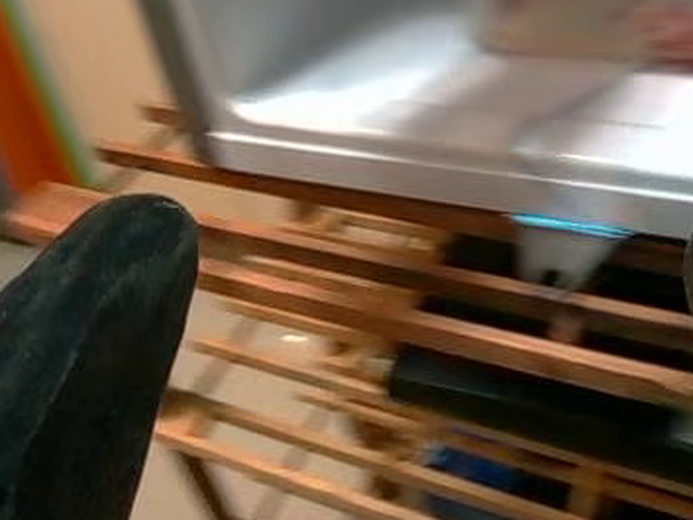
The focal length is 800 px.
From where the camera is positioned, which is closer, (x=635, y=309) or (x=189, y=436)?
(x=635, y=309)

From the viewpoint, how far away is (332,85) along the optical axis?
408mm

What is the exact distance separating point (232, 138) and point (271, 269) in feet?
0.234

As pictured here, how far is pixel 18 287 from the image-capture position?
0.247 feet

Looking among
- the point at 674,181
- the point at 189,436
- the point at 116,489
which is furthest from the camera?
the point at 189,436

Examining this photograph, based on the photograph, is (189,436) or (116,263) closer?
(116,263)

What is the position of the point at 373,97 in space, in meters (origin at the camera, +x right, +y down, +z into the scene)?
(0.013, -0.083, 0.393)

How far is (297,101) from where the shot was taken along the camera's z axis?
0.404 m

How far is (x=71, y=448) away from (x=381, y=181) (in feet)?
1.035

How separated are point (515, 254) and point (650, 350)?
0.267 feet

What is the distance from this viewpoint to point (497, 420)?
484 mm

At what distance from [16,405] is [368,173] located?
320 millimetres

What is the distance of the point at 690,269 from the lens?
0.334 feet

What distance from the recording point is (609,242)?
0.332 metres

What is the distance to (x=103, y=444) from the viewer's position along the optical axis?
0.242 ft

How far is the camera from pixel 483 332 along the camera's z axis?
1.053 ft

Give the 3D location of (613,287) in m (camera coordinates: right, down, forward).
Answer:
(0.114, 0.011, 0.336)

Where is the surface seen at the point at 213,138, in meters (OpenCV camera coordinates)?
(-0.070, -0.064, 0.415)

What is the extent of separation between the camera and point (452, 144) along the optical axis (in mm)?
352

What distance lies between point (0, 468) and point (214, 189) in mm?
398

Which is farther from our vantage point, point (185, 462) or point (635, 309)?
point (185, 462)

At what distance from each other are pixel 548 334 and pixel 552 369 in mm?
23

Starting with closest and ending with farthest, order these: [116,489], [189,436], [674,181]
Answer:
[116,489], [674,181], [189,436]
